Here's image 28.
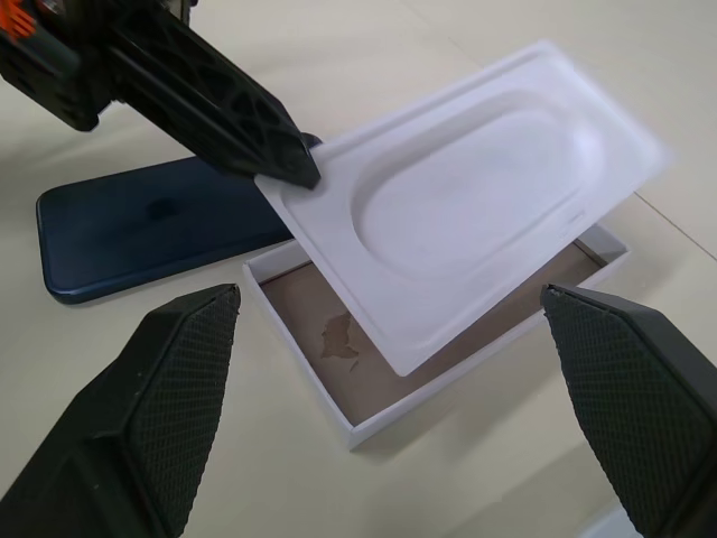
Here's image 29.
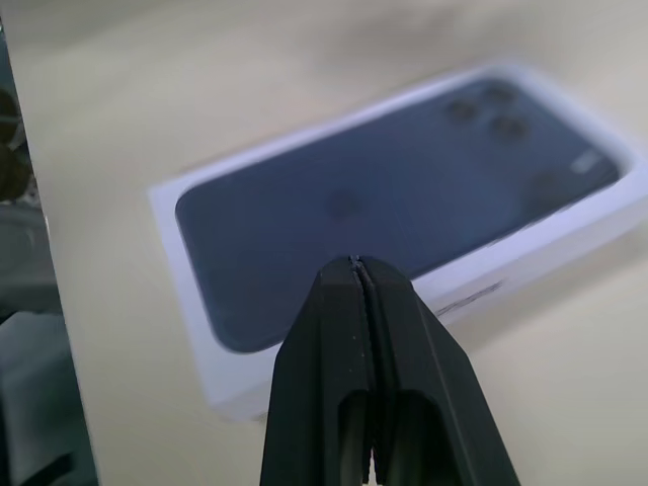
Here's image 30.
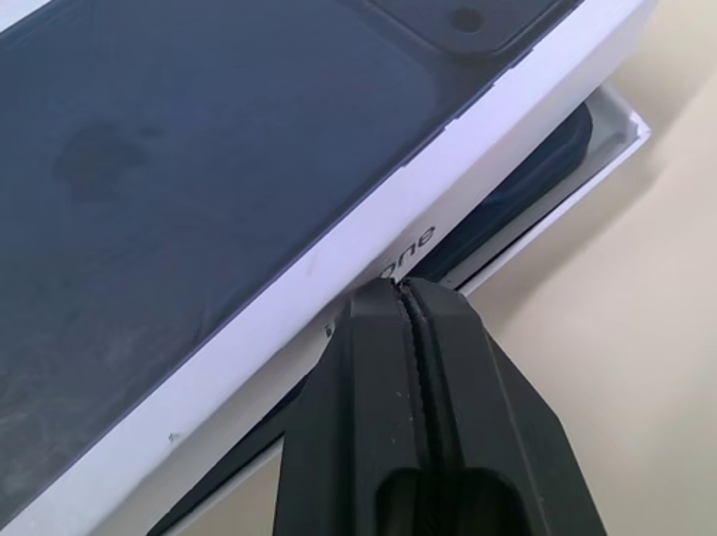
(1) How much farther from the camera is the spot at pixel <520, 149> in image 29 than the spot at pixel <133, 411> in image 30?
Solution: 64 mm.
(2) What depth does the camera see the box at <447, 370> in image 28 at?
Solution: 172 mm.
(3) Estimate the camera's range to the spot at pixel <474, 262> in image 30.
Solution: 126 mm.
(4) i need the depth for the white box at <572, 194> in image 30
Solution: 129 mm.
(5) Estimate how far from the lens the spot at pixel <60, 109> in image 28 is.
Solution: 137 mm.
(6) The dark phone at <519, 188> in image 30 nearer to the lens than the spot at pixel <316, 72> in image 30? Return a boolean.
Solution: False
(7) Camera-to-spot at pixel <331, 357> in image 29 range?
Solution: 62 mm.
